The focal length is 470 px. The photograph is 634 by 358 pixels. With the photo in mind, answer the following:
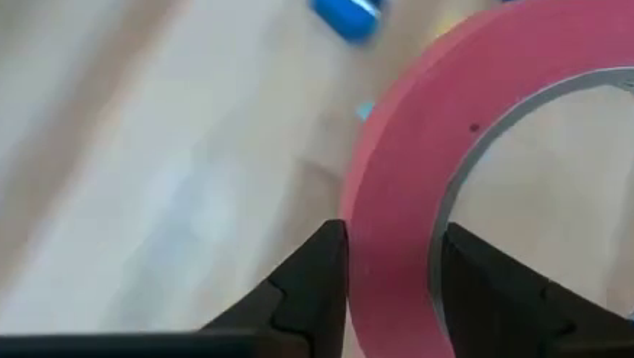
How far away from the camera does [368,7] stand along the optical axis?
238mm

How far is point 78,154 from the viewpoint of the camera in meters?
0.230

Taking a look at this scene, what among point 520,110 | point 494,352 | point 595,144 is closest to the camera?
point 494,352

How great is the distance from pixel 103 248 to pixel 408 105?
0.180 metres

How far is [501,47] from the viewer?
3.51 inches

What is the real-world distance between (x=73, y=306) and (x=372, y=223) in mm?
176

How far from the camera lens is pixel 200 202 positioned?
229 millimetres

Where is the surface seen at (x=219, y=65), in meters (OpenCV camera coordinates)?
(-0.049, -0.058, 0.242)

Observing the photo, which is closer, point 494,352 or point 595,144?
point 494,352

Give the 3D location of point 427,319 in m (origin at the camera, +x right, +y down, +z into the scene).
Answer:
(0.024, 0.030, 0.101)

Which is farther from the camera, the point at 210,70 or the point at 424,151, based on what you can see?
the point at 210,70

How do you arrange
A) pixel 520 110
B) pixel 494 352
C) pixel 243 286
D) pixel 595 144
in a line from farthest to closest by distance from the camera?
pixel 595 144, pixel 243 286, pixel 520 110, pixel 494 352

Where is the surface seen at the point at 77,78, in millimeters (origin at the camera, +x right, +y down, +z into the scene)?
(-117, -49, 236)

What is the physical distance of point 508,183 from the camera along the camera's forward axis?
240 mm

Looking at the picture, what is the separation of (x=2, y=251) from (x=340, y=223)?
0.188 m

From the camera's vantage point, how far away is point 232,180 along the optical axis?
0.761 ft

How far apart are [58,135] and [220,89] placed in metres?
0.078

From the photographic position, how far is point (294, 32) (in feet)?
0.813

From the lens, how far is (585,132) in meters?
0.247

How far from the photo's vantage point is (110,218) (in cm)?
22.6

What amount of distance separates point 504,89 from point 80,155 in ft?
0.668

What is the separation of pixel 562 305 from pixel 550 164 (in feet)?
0.662

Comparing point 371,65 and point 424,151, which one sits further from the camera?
point 371,65
